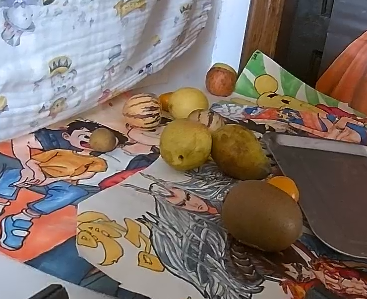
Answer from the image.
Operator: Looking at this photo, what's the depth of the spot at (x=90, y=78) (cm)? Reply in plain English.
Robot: I'd estimate 42.3 cm.
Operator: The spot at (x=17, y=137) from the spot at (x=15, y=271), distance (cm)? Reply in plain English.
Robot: Close to 18.2 cm.
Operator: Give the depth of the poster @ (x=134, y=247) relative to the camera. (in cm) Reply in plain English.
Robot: The poster @ (x=134, y=247) sits about 22.4 cm away.
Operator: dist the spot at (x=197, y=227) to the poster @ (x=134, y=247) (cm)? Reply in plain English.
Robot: Around 7.0 cm.
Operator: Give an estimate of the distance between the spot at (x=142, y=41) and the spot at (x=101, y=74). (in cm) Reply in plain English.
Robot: I'd say 11.7 cm.
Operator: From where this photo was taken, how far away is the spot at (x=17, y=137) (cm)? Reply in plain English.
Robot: Estimated at 35.4 cm.
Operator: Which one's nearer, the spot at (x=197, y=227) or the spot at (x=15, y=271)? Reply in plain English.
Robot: the spot at (x=15, y=271)
